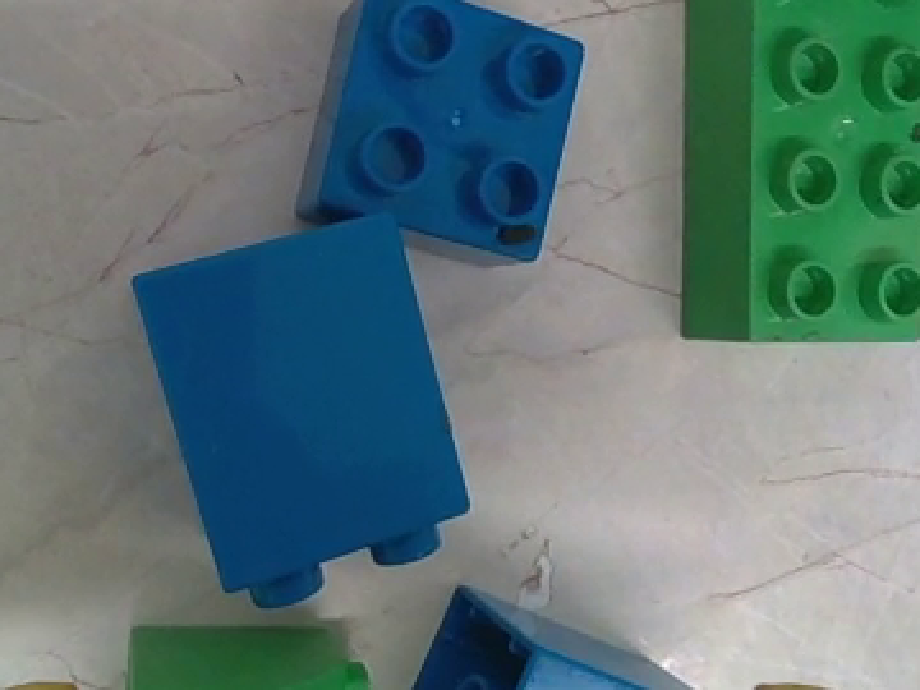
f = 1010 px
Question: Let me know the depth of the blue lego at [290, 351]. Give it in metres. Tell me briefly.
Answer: 0.117 m.

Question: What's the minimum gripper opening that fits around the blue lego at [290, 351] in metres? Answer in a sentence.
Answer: My estimate is 0.031 m.

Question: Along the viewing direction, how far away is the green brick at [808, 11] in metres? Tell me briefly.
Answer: Roughly 0.148 m from the viewpoint.

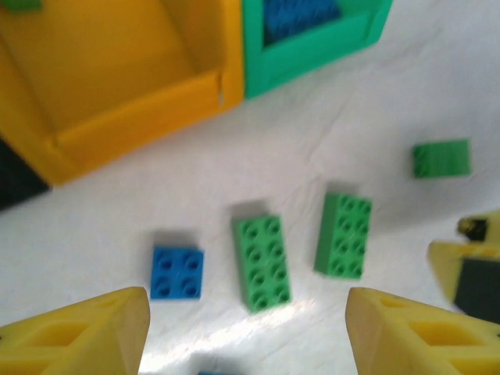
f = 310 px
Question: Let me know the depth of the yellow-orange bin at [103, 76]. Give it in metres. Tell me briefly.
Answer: 0.194 m.

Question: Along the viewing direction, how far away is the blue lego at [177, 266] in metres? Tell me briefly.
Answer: Roughly 0.193 m from the viewpoint.

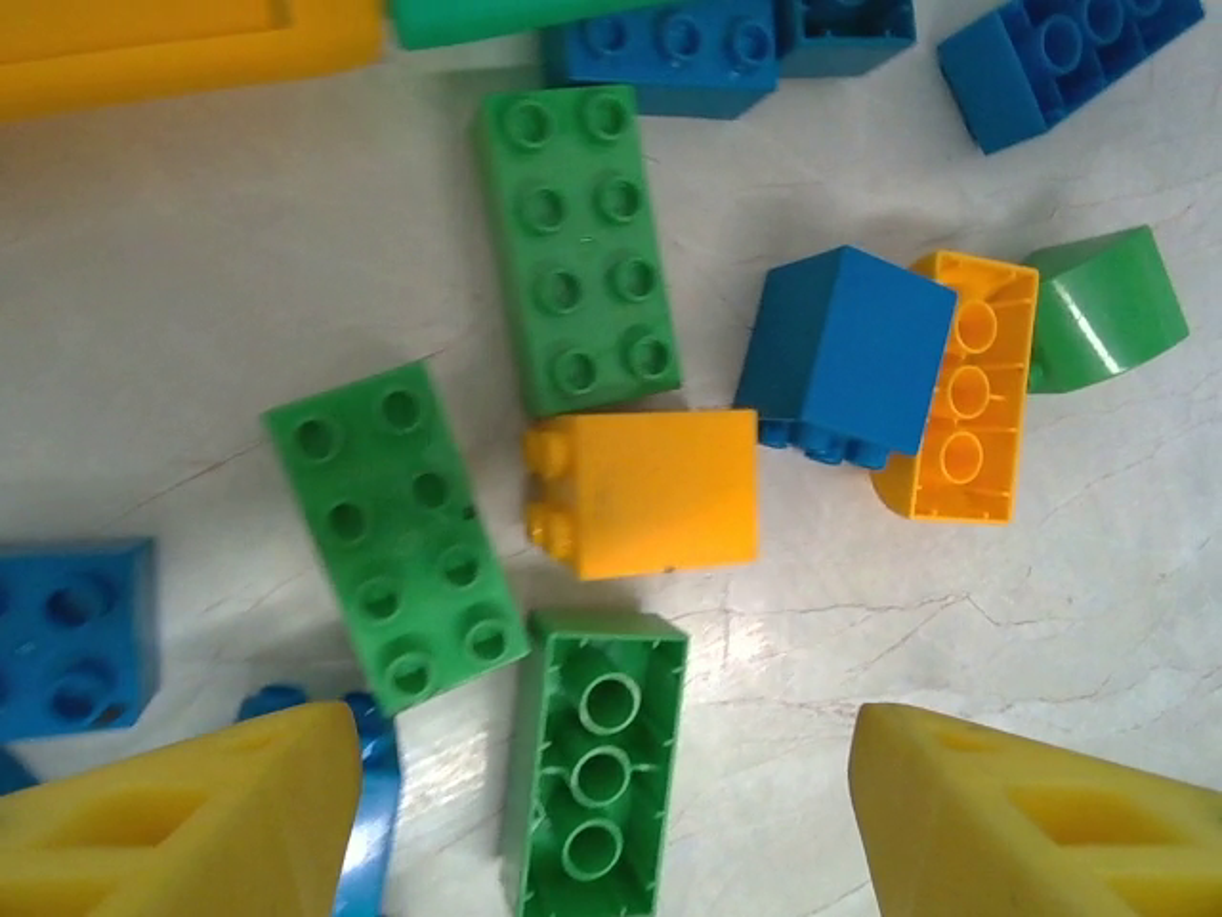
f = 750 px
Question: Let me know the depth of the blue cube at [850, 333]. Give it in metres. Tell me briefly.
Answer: 0.159 m.

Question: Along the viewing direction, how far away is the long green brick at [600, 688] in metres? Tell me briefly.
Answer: Roughly 0.165 m from the viewpoint.

